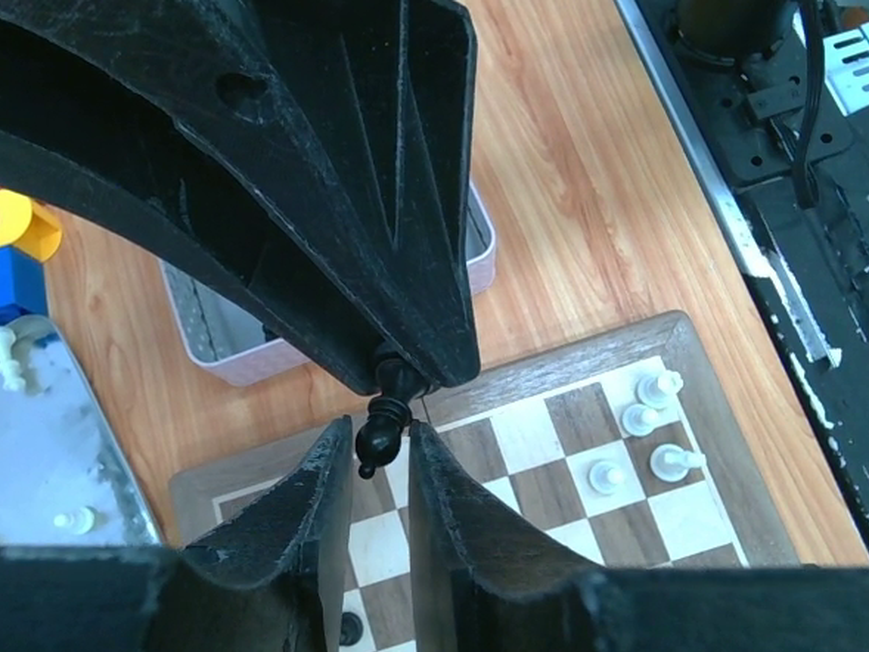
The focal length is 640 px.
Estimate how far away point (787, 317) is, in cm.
34.4
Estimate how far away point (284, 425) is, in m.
0.365
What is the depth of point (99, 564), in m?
0.035
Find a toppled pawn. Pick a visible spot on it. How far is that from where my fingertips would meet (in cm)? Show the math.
Where the fingertips would meet: at (380, 435), depth ≈ 14.9 cm
Toppled pawn: at (658, 387), depth ≈ 31.2 cm
Ahead = object depth - fingertip depth = 31.2 - 14.9 = 16.3 cm
Right of the fingertips ≈ 13.5 cm
Down from the fingertips ≈ -0.4 cm
Total distance = √(ahead² + right² + down²) = √(16.3² + 13.5² + (-0.4)²) = 21.2 cm
